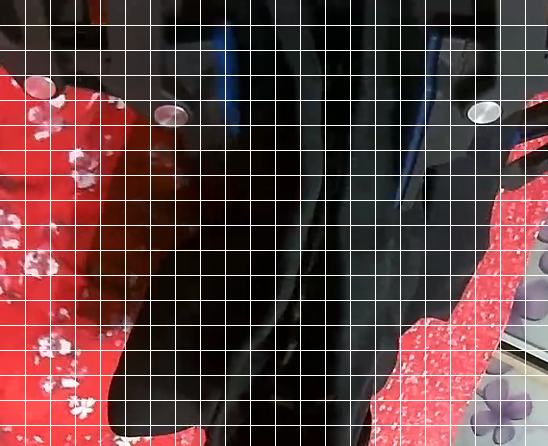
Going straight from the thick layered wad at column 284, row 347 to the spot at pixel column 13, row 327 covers 8.4cm.
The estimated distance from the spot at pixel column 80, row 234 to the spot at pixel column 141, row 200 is 2.2cm.
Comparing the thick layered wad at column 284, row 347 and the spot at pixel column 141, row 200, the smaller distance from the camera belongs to the thick layered wad at column 284, row 347.
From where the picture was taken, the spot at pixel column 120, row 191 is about 13.2cm away.
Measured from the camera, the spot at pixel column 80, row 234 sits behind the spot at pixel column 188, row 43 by 5.6cm.
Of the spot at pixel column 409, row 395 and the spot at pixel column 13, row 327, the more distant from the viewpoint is the spot at pixel column 409, row 395.
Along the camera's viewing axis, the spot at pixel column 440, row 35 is 6.5cm out.
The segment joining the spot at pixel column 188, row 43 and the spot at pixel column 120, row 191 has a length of 7.2cm.
